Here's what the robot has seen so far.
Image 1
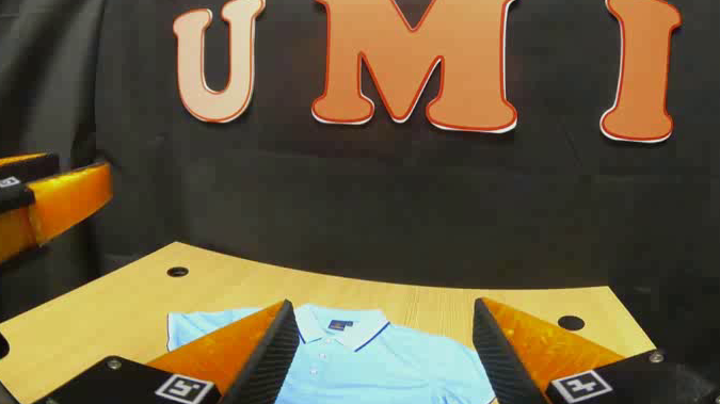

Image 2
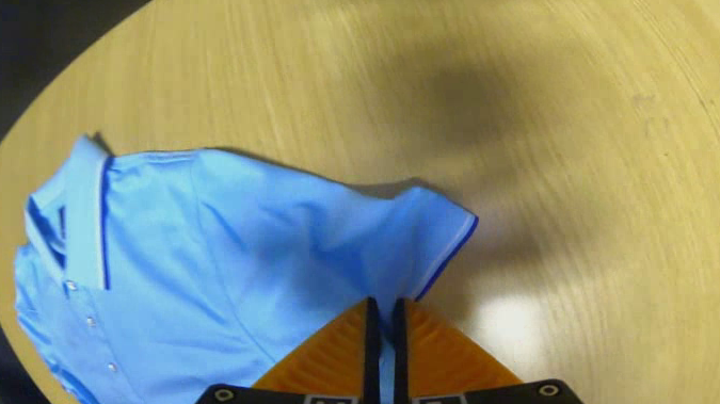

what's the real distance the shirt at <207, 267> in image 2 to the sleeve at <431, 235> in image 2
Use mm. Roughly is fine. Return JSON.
{"result_mm": 113}
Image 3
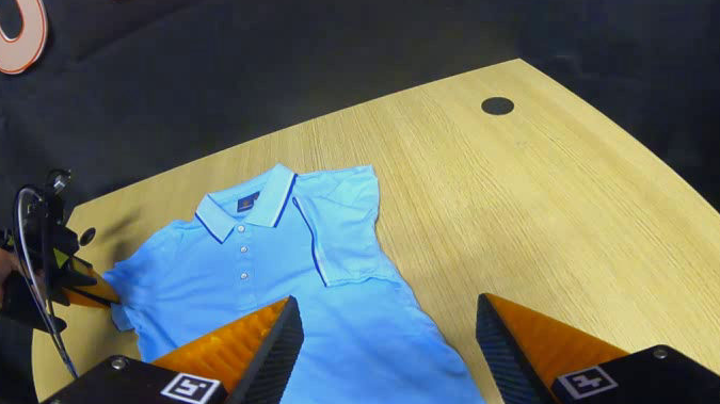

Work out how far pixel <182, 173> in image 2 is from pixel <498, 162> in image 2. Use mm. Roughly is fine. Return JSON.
{"result_mm": 160}
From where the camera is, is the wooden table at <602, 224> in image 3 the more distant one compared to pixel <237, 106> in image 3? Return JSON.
{"result": false}
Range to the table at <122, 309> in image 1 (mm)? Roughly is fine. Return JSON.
{"result_mm": 494}
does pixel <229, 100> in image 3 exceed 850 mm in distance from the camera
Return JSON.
{"result": false}
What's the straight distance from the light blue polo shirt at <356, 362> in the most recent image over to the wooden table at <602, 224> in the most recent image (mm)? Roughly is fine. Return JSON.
{"result_mm": 297}
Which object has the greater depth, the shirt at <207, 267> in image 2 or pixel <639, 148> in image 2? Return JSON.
{"result": "shirt at <207, 267> in image 2"}
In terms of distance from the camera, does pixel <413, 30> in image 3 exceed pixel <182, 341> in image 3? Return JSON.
{"result": true}
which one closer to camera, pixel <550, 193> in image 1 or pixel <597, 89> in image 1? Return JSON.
{"result": "pixel <597, 89> in image 1"}
